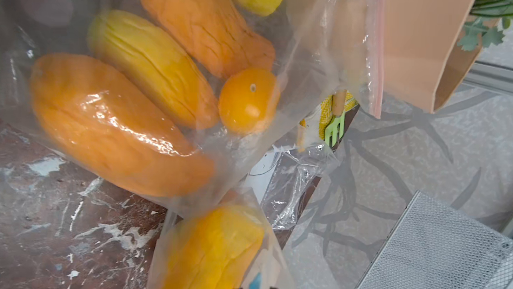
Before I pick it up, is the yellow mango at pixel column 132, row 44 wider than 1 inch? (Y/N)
Y
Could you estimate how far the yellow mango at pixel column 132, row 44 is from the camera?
156 millimetres
